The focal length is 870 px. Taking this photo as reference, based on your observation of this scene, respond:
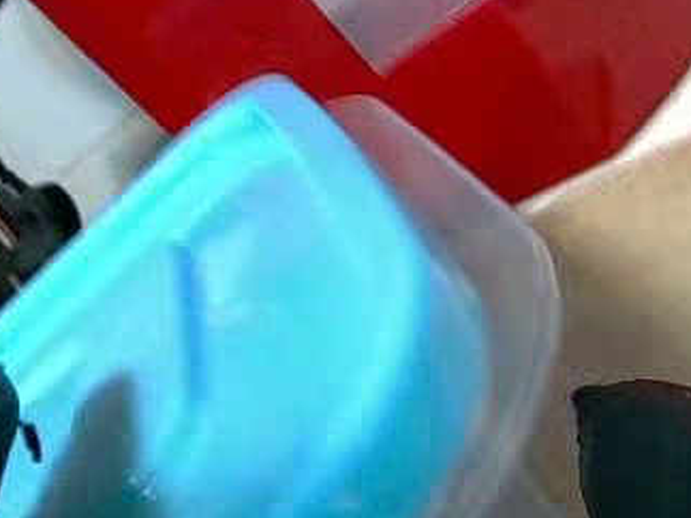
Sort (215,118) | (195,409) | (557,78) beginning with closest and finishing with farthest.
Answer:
(195,409)
(215,118)
(557,78)

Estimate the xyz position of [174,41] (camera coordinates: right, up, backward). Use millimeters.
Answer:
(-42, 53, -212)

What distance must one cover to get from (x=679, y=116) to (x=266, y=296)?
16.2cm

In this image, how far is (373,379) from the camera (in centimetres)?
7.6

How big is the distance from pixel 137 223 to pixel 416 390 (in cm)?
8.9

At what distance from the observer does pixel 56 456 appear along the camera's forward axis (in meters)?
0.118

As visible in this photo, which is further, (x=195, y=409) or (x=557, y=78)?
(x=557, y=78)

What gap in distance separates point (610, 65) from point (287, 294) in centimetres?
15.6

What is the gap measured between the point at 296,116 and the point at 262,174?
0.044 feet

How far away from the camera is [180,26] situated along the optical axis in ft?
0.688

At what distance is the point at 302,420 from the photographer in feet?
0.266

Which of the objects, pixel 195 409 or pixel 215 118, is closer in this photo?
pixel 195 409

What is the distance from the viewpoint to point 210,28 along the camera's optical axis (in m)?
0.209

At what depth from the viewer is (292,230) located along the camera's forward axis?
0.112 metres

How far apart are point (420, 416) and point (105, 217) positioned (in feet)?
0.324

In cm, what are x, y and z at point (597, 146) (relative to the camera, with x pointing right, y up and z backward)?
(6.2, 2.8, -23.1)

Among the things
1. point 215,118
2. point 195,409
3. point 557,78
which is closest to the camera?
point 195,409

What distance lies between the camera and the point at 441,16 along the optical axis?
0.690 feet

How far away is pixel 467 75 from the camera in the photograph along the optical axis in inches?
8.51

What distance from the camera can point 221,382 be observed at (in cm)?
10.3

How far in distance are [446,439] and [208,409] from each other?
0.117 feet

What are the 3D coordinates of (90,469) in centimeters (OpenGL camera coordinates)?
(-3.4, -2.8, -11.1)
